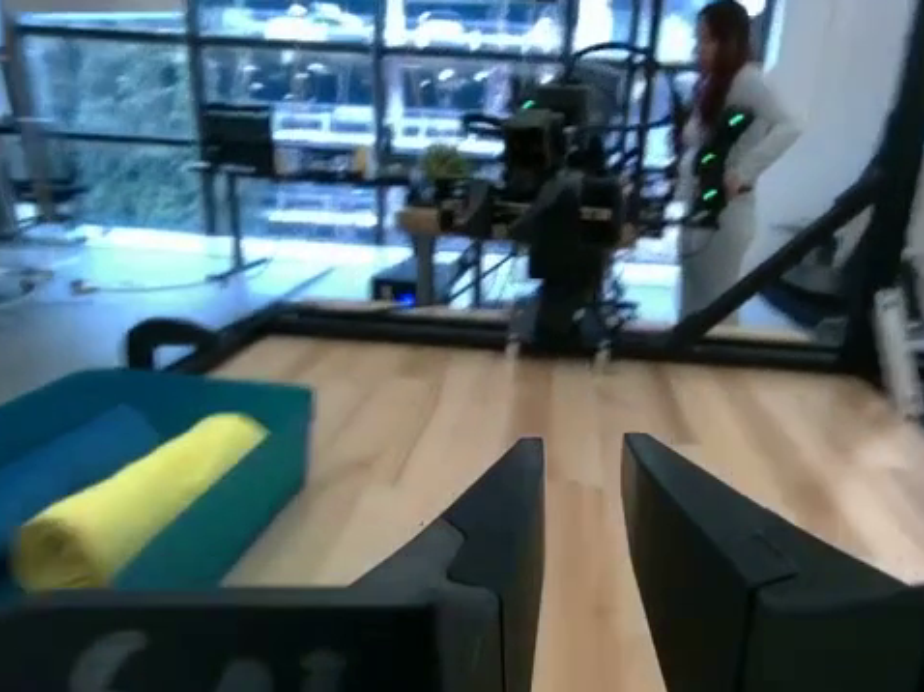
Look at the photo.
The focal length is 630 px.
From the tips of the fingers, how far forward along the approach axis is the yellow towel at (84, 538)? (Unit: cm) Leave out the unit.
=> 16.0
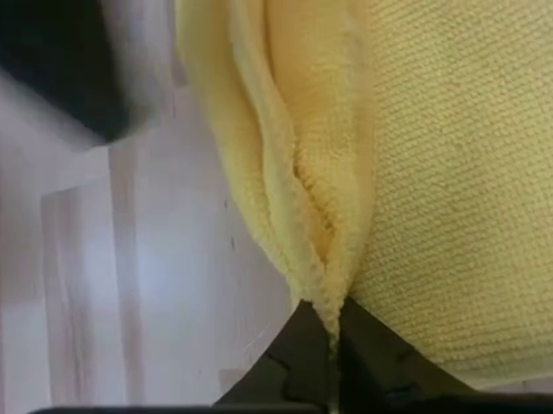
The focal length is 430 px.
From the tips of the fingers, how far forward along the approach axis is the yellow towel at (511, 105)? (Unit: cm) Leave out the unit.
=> 1.0
